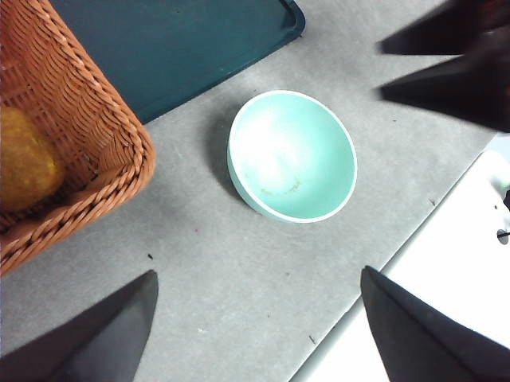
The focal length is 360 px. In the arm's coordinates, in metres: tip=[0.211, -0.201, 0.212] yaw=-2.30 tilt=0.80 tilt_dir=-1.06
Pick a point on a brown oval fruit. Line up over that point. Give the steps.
Brown oval fruit: at (23, 159)
Spot straight below the gripper: (187, 315)
Gap right in the image ≈ -0.118 m
Gap up in the image ≈ 0.088 m
Image right, in the arm's axes = (cos(yaw), sin(yaw)) = (cos(-2.30), sin(-2.30)) = (-0.666, -0.746)
Image up, in the arm's axes = (-sin(yaw), cos(yaw)) = (0.746, -0.666)
Move = gap right × image right + gap up × image up = -0.118 × (-0.666, -0.746) + 0.088 × (0.746, -0.666) = (0.144, 0.029) m
New position = tip + move = (0.211, -0.201) + (0.144, 0.029) = (0.355, -0.172) m
Length of the move = √(0.144² + 0.029²) = 0.147 m
Lined up to begin with (within 0.02 m)? 0.147 ≥ 0.02, so no
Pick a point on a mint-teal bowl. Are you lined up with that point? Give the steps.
Mint-teal bowl: at (291, 154)
Spot straight below the gripper: (187, 315)
Gap right in the image ≈ 0.095 m
Gap up in the image ≈ 0.158 m
Image right, in the arm's axes = (cos(yaw), sin(yaw)) = (cos(-2.30), sin(-2.30)) = (-0.666, -0.746)
Image up, in the arm's axes = (-sin(yaw), cos(yaw)) = (0.746, -0.666)
Move = gap right × image right + gap up × image up = 0.095 × (-0.666, -0.746) + 0.158 × (0.746, -0.666) = (0.055, -0.176) m
New position = tip + move = (0.211, -0.201) + (0.055, -0.176) = (0.266, -0.377) m
Length of the move = √(0.055² + (-0.176)²) = 0.184 m
Lined up (within 0.02 m)? 0.184 ≥ 0.02, so no
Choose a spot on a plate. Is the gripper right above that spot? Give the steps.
Plate: at (184, 48)
Spot straight below the gripper: (187, 315)
Gap right in the image ≈ -0.023 m
Gap up in the image ≈ 0.248 m
Image right, in the arm's axes = (cos(yaw), sin(yaw)) = (cos(-2.30), sin(-2.30)) = (-0.666, -0.746)
Image up, in the arm's axes = (-sin(yaw), cos(yaw)) = (0.746, -0.666)
Move = gap right × image right + gap up × image up = -0.023 × (-0.666, -0.746) + 0.248 × (0.746, -0.666) = (0.200, -0.148) m
New position = tip + move = (0.211, -0.201) + (0.200, -0.148) = (0.411, -0.349) m
Length of the move = √(0.200² + (-0.148)²) = 0.249 m
Lined up (within 0.02 m)? 0.249 ≥ 0.02, so no
